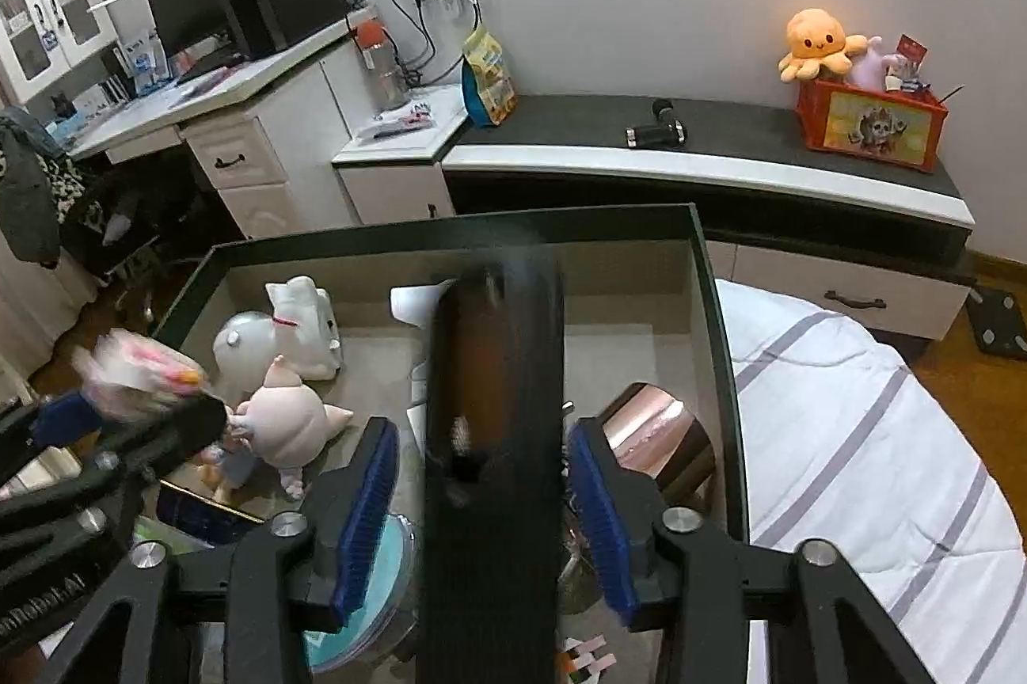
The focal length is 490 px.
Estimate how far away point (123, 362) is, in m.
0.13
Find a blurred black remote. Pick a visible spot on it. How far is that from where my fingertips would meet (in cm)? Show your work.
Where the fingertips would meet: pixel (483, 444), depth ≈ 12.9 cm
Blurred black remote: pixel (493, 478), depth ≈ 10.0 cm
Ahead = object depth - fingertip depth = 10.0 - 12.9 = -2.9 cm
Right of the fingertips ≈ 0.2 cm
Down from the fingertips ≈ 0.0 cm
Straight-line distance = √(ahead² + right² + down²) = √((-2.9)² + 0.2² + 0.0²) = 2.9 cm
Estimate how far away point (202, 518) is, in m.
0.17
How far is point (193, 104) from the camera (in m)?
0.92
